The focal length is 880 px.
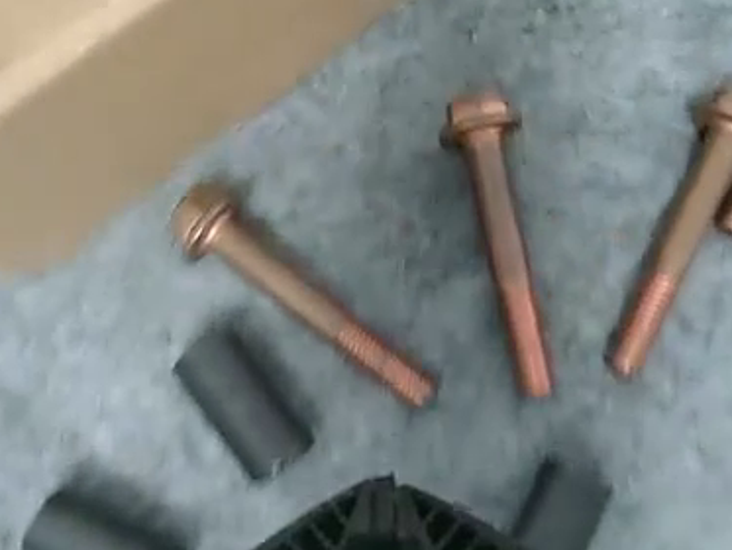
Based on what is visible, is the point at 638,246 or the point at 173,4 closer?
the point at 173,4

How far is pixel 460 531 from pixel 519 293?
0.337ft

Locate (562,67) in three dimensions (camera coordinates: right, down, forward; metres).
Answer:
(0.051, -0.054, 0.233)

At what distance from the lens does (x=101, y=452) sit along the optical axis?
0.727ft

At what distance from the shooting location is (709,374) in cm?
21.5

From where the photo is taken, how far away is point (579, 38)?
0.768ft

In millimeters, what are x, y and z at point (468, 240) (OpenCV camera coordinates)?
(26, -9, 226)

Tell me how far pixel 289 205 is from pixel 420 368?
5.4 cm

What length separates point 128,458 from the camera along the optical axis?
22.1cm

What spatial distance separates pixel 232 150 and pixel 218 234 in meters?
0.03

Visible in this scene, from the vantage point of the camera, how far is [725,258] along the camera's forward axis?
0.723 ft

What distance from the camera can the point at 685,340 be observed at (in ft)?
0.71

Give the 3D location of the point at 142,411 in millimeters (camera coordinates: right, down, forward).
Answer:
(-55, 34, 223)

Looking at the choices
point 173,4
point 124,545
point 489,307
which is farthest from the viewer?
point 489,307

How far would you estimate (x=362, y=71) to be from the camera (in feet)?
0.77

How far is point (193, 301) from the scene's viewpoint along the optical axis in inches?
8.96

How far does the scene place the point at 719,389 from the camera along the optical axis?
0.703 feet

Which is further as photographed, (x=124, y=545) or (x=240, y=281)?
(x=240, y=281)

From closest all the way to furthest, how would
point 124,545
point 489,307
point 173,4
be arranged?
point 173,4, point 124,545, point 489,307

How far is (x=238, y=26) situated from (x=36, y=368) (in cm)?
9.9

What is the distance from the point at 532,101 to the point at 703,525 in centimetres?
11.6

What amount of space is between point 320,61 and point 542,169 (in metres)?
0.06

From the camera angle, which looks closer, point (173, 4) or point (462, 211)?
point (173, 4)
